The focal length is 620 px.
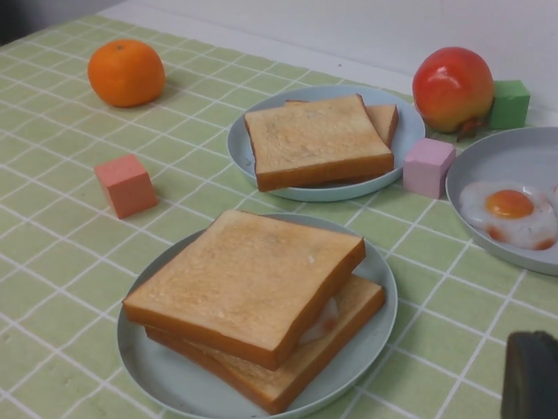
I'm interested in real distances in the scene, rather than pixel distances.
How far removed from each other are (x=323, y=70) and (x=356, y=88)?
0.344ft

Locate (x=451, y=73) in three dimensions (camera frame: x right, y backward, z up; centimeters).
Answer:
(15.6, -55.6, 12.3)

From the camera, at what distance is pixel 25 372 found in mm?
436

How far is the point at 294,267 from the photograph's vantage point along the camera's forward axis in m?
0.416

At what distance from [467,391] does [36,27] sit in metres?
1.085

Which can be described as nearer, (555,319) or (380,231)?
(555,319)

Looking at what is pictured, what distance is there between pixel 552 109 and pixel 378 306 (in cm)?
33.8

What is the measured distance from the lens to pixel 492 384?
1.229 ft

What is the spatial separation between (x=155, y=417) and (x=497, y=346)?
0.732ft

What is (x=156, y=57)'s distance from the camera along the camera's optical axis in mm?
719

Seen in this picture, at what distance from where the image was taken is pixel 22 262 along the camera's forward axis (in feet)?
1.743

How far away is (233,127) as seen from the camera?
621 millimetres

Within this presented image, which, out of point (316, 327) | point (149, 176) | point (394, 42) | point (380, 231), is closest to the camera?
point (316, 327)

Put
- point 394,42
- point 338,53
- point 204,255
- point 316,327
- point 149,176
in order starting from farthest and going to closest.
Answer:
point 338,53 → point 394,42 → point 149,176 → point 204,255 → point 316,327

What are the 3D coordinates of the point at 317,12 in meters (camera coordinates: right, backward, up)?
(0.047, -0.762, 0.239)

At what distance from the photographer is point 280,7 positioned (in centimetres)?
79.7

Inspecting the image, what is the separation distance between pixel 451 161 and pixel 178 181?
0.832ft

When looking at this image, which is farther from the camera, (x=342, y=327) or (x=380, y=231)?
(x=380, y=231)

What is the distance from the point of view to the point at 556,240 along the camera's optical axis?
46.2 cm

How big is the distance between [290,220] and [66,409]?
211mm

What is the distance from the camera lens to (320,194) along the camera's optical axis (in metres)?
0.527

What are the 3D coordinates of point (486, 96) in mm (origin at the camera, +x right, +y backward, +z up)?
(193, -566, 106)

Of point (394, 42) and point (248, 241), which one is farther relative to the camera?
point (394, 42)
